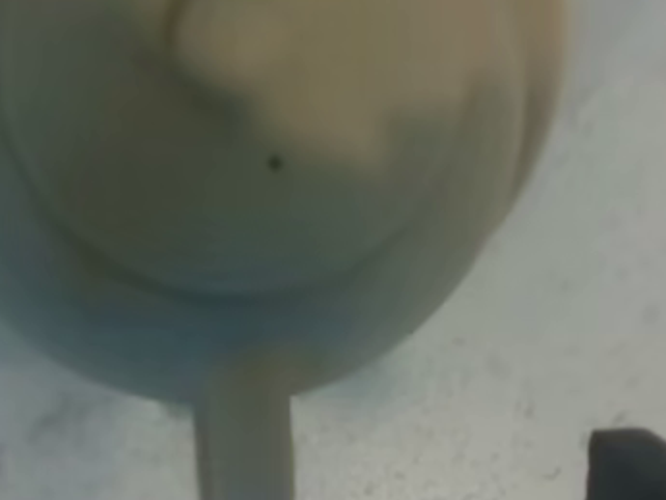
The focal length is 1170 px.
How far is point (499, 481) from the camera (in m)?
0.21
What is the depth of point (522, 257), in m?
0.21
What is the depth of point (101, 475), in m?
0.21
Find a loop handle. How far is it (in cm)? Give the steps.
Location: (248, 481)
Edges: (197, 480), (293, 474)
Size in the image = √((293 − 197)² + (480 − 474)²) = 96 px
Physical size ≈ 1.7 cm
Depth = focal length × physical size ÷ size in the image = 1170 × 1.7 ÷ 96 = 20.7 cm
